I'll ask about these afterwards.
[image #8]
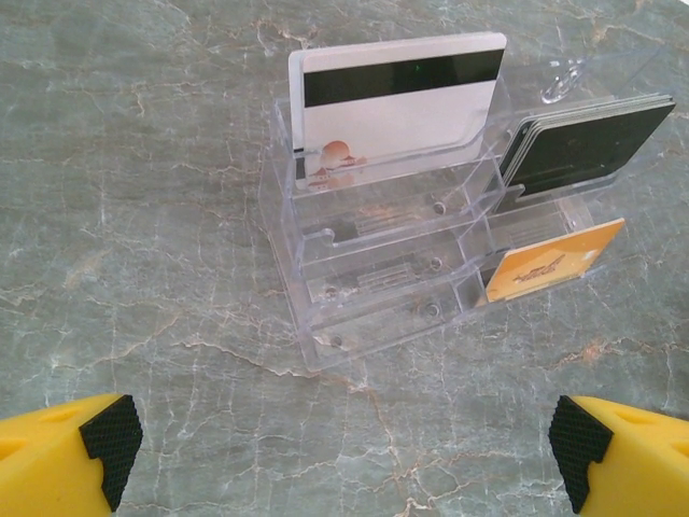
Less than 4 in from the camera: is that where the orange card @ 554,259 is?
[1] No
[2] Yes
1

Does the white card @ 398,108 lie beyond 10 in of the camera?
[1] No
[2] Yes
1

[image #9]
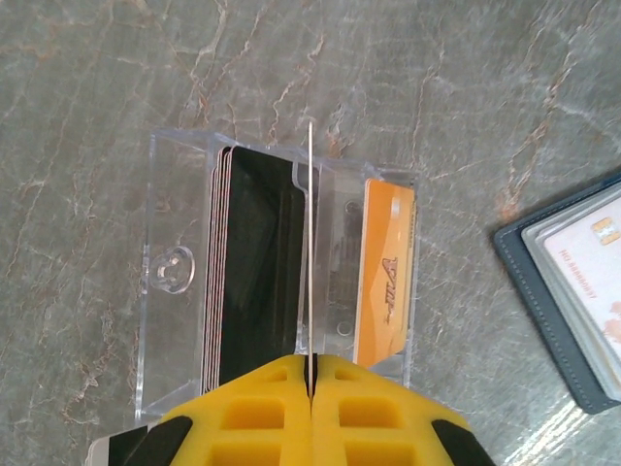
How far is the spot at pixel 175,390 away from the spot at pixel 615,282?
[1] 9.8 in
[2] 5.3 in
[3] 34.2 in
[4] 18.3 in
1

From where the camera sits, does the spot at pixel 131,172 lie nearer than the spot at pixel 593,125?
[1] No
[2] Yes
1

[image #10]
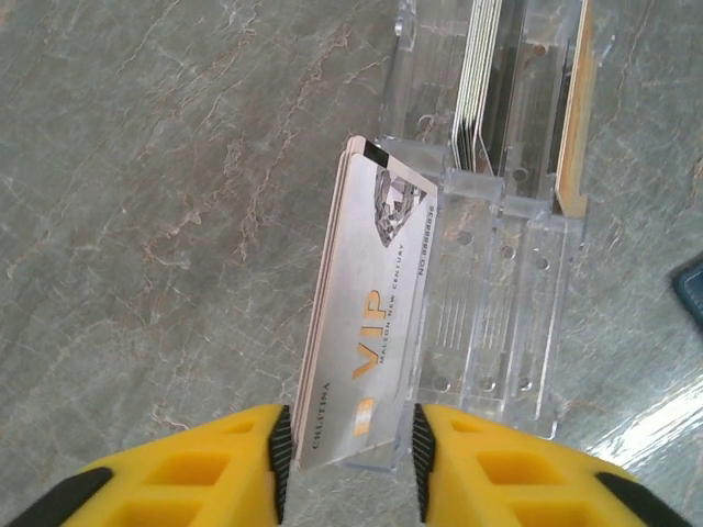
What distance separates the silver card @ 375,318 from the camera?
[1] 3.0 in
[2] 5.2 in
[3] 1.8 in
2

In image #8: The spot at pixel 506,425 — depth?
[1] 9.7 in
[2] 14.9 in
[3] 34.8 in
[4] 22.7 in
1

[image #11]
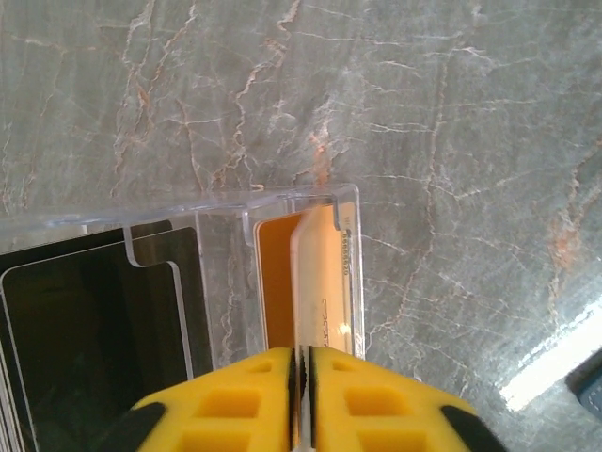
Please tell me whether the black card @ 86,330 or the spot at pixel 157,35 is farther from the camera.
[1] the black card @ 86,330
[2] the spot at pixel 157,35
2

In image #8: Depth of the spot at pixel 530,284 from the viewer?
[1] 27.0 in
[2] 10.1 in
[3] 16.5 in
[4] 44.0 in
2

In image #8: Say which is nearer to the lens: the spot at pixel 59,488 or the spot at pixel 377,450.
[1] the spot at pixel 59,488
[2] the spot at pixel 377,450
1

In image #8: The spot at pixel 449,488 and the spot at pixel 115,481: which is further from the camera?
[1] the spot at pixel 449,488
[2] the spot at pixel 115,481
1

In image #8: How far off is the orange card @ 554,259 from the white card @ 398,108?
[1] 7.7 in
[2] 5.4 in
2

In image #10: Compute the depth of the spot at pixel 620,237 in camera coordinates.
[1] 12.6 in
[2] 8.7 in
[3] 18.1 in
2

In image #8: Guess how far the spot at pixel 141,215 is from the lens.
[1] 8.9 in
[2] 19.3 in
1

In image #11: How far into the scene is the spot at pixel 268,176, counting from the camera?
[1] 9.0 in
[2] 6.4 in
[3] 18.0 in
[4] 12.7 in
2

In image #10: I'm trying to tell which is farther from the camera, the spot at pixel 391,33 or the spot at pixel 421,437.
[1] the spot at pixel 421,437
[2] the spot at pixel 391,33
2

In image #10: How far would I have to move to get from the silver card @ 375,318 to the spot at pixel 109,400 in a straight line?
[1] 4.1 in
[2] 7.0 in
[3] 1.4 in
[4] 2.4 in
2

